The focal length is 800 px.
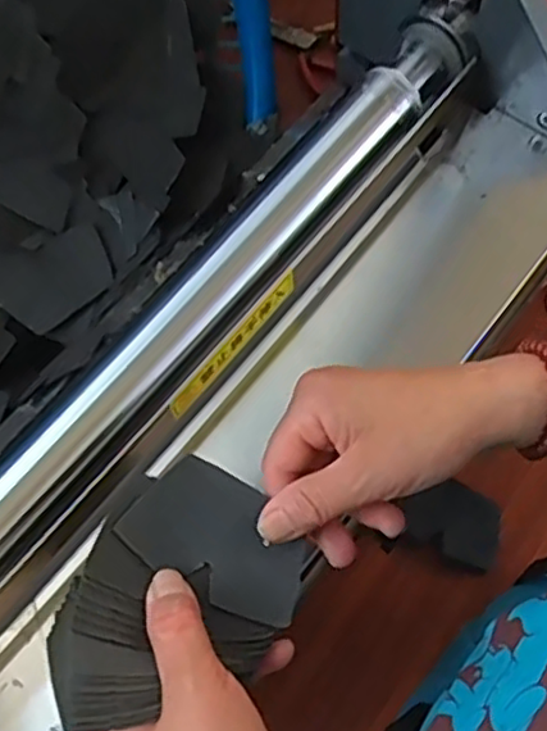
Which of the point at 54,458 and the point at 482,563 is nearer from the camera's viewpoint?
the point at 54,458

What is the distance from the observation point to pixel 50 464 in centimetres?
41.7

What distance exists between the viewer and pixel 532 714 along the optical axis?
0.863 feet

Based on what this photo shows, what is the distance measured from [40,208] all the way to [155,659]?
1.250ft

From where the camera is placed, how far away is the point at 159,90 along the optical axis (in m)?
0.619

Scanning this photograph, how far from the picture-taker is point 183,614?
0.319 metres

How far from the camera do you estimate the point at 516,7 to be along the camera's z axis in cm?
47.1

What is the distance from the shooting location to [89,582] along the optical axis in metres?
0.331

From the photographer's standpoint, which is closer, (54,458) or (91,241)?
(54,458)

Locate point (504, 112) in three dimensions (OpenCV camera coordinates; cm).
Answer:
(15.1, -16.4, 52.8)

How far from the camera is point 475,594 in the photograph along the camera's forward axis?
578 mm

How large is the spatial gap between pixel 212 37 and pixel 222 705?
1.648 feet

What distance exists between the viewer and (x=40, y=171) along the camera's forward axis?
0.595 m

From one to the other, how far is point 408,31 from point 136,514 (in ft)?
1.147

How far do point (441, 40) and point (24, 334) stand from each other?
0.341 meters

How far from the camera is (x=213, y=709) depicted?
0.968 feet

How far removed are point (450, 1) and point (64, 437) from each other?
0.346 meters

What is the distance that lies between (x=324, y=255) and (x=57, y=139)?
244mm

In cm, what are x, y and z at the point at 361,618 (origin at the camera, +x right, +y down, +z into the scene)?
(7.0, 20.1, 61.6)

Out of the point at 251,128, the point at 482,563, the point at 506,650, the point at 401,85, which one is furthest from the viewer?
the point at 251,128

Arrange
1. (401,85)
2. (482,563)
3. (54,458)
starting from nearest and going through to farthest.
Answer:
(54,458), (401,85), (482,563)

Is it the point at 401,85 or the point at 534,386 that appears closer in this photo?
the point at 534,386

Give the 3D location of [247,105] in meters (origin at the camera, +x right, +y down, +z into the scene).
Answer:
(-0.019, -0.199, 0.641)
